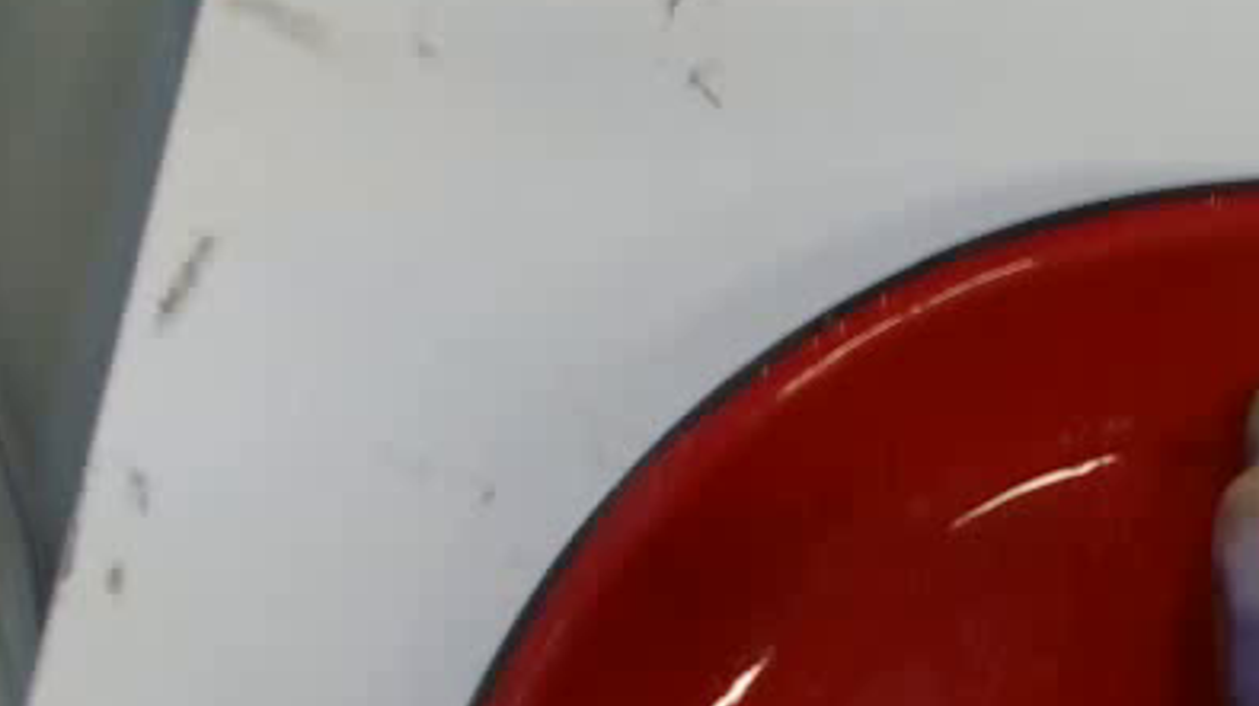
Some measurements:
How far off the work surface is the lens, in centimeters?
28.7
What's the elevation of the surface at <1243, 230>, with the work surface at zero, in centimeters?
3.4
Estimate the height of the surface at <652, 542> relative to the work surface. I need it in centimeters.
3.3
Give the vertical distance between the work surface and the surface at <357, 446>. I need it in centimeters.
0.0
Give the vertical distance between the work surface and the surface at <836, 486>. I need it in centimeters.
1.7
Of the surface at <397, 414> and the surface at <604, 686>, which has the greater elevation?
surface at <604, 686>
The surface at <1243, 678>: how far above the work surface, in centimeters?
3.0
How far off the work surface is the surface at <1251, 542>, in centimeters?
2.6
